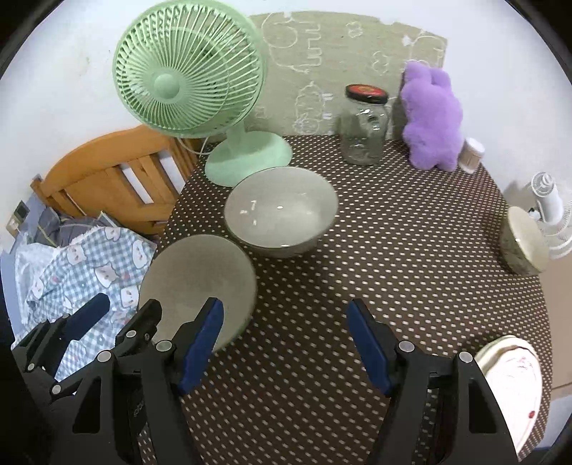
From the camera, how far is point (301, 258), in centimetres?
27.6 cm
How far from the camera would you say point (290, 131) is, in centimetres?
44.6 cm
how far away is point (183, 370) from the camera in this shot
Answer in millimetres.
62 mm
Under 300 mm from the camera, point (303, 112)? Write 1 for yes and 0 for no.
0
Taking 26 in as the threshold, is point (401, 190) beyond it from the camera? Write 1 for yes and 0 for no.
0
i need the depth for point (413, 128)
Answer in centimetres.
31.3 cm
